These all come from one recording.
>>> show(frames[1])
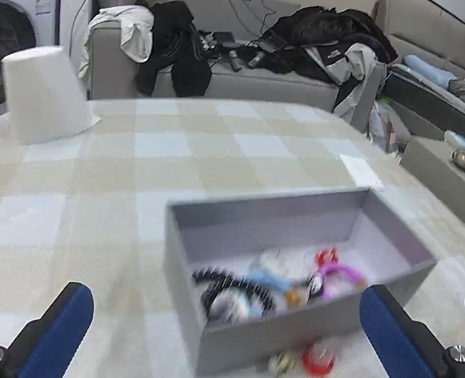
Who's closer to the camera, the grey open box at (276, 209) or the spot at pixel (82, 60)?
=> grey open box at (276, 209)
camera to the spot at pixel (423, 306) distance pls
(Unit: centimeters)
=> 23.5
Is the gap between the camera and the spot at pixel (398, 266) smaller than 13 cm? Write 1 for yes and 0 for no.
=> 0
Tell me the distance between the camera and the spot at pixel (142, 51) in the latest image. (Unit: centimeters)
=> 102.8
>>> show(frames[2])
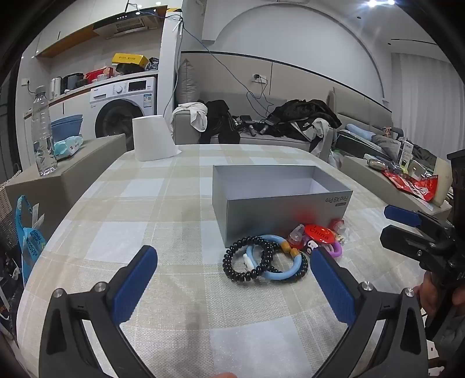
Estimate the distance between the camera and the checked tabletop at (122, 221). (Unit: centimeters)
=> 22.0
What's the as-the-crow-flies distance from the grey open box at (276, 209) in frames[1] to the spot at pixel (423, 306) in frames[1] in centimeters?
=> 17.0
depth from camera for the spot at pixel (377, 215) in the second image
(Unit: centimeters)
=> 27.8
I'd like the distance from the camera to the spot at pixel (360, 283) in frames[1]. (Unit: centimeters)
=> 23.3
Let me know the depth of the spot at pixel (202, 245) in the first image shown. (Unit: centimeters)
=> 23.4
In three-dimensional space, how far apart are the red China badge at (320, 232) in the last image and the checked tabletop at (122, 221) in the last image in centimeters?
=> 26.4
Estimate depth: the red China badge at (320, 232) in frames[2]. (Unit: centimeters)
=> 19.4
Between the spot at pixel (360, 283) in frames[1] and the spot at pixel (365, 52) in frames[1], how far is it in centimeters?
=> 138.8
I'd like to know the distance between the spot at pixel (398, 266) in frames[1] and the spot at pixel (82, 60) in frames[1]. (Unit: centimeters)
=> 124.5
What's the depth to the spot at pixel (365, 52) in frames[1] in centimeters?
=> 129.1
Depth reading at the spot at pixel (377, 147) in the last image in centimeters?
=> 140.6
